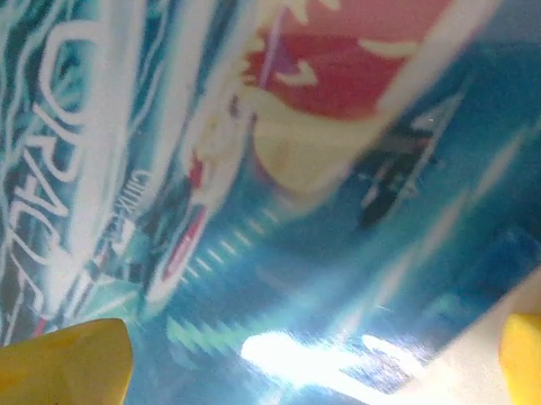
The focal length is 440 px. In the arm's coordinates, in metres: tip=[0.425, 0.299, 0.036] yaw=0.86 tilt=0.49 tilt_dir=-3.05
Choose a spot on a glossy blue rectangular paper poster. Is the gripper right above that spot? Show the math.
Glossy blue rectangular paper poster: pixel (280, 135)
Where the gripper would land: (341, 303)
Error right in the picture: about -0.014 m
Error up in the picture: about 0.042 m
Picture right, in the arm's axes = (cos(yaw), sin(yaw)) = (cos(0.86), sin(0.86)) = (0.652, 0.758)
Picture up, in the arm's axes = (-sin(yaw), cos(yaw)) = (-0.758, 0.652)
Move = error right * picture right + error up * picture up = -0.014 * (0.652, 0.758) + 0.042 * (-0.758, 0.652) = (-0.041, 0.017) m
New position = tip + move = (0.425, 0.299) + (-0.041, 0.017) = (0.384, 0.316) m
Length of the move = sqrt((-0.041)^2 + 0.017^2) = 0.044 m
Lined up (within 0.02 m)? 0.044 >= 0.02, so no
